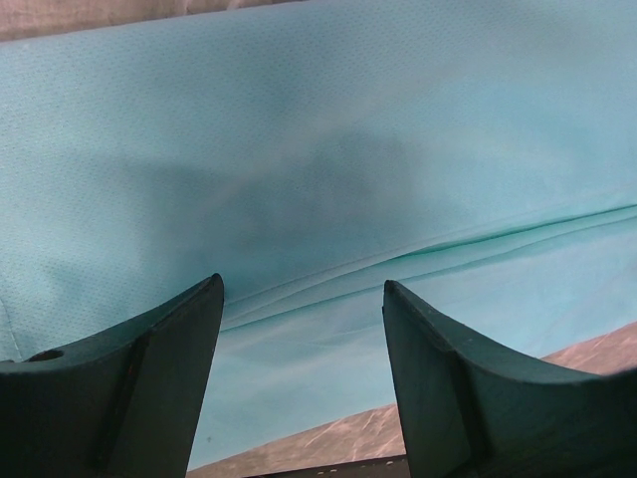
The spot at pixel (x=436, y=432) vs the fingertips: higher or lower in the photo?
lower
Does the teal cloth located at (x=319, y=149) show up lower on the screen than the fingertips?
no
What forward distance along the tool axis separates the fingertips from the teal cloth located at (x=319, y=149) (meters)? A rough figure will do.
0.04 m
